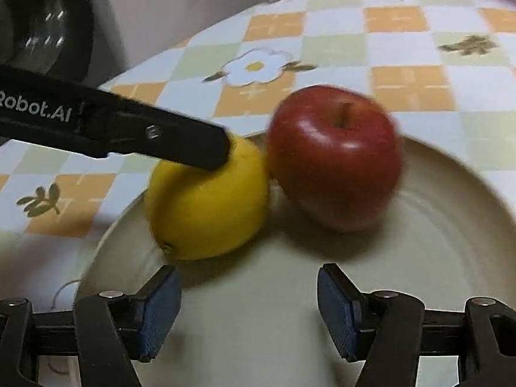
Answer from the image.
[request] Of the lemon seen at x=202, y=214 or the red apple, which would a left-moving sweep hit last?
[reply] The lemon
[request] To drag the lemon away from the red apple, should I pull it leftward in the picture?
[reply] Yes
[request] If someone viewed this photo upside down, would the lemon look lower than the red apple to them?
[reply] No
